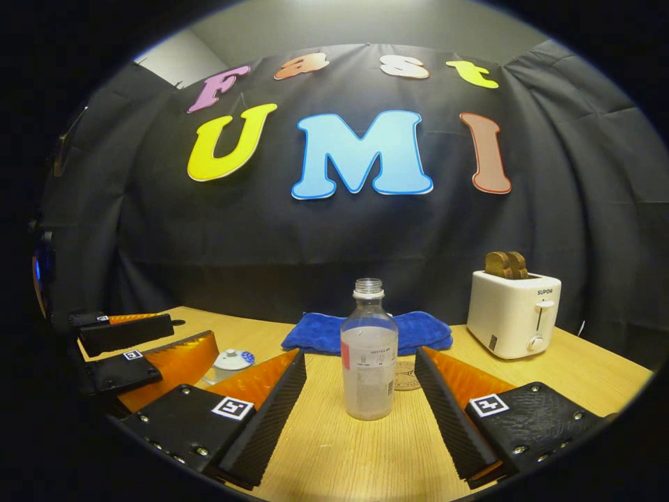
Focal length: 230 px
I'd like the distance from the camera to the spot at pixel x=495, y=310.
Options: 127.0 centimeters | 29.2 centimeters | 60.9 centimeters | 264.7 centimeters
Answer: 29.2 centimeters
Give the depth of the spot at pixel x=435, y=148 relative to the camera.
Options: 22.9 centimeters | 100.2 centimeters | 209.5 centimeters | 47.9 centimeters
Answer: 47.9 centimeters
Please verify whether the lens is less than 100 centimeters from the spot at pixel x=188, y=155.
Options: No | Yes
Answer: Yes
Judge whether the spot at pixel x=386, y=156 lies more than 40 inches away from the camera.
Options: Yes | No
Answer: No
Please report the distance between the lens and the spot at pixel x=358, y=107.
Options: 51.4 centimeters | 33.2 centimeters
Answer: 51.4 centimeters
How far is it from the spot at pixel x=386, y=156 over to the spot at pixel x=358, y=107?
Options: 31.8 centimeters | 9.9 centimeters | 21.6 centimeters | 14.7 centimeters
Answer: 21.6 centimeters
